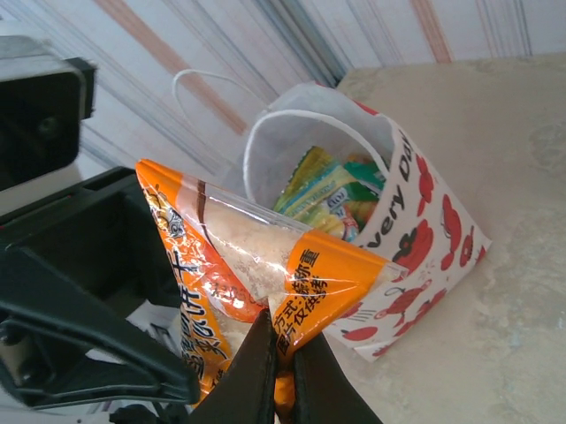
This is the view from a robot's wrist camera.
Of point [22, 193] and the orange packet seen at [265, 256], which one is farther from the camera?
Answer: Point [22, 193]
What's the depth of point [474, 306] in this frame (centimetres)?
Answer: 39 cm
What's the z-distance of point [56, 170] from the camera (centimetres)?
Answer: 13 cm
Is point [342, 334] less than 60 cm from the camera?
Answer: Yes
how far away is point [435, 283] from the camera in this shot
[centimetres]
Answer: 34 cm
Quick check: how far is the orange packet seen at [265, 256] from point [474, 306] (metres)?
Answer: 0.39 m
